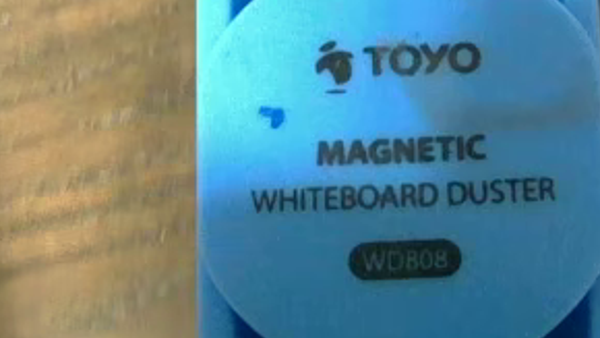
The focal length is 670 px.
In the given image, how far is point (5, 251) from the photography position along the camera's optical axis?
117 mm

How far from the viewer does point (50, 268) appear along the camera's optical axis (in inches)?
4.52

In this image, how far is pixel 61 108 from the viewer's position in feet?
0.388

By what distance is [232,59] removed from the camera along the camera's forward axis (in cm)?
8.0

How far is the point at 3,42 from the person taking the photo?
12.2 cm

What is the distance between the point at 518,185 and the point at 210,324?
0.127 feet

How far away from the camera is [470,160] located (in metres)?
0.073

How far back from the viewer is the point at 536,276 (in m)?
0.070

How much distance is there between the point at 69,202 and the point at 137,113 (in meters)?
0.018

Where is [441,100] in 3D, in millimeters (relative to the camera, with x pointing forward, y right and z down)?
(74, 16, -8)

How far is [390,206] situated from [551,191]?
0.059ft

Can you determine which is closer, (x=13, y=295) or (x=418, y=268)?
(x=418, y=268)

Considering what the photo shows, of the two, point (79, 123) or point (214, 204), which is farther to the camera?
point (79, 123)

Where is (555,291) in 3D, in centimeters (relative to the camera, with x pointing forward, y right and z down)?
(6.9, 2.8, 1.3)

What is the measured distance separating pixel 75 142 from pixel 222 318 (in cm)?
5.0

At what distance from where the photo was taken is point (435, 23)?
2.98 inches

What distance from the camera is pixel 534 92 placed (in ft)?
0.238

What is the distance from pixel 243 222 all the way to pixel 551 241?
34 mm

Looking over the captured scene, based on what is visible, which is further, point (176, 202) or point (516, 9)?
point (176, 202)

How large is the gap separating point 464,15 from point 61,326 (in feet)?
0.259

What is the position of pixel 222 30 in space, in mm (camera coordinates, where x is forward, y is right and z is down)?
(85, -9, -17)
